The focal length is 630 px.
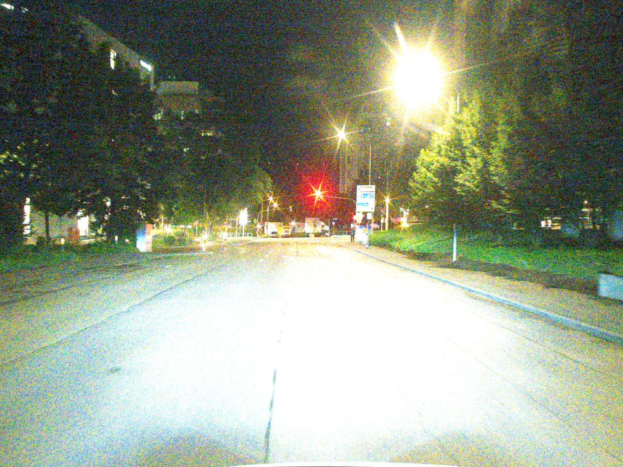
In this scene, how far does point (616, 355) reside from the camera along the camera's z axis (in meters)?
8.27

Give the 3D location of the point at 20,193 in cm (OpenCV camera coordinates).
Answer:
(-1082, -142, 2347)

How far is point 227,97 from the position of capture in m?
61.6

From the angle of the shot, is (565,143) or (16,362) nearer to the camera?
(16,362)

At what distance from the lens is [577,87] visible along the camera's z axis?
54.7 feet

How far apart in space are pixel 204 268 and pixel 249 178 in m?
38.0

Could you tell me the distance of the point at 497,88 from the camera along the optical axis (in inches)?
952

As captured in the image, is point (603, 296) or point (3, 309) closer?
point (3, 309)

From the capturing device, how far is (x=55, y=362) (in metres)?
6.98

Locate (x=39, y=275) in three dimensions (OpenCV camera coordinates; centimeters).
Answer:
(-796, 116, 1851)

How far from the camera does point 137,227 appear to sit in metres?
35.2

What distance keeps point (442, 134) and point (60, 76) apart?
16300mm

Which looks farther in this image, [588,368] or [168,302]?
[168,302]

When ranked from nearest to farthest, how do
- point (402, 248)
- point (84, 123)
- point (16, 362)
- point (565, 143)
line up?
point (16, 362), point (565, 143), point (84, 123), point (402, 248)

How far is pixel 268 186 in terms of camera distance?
6332cm

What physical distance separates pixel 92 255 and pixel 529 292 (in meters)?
20.9

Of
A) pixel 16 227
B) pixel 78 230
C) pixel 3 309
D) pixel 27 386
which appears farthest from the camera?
pixel 78 230

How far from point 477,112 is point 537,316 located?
13969 millimetres

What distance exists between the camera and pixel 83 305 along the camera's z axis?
1212 cm

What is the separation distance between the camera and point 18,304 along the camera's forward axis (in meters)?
12.5

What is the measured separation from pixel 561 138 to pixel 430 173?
12.7 meters

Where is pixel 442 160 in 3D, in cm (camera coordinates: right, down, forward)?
(581, -309, 2774)

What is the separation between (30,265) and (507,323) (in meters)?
16.1
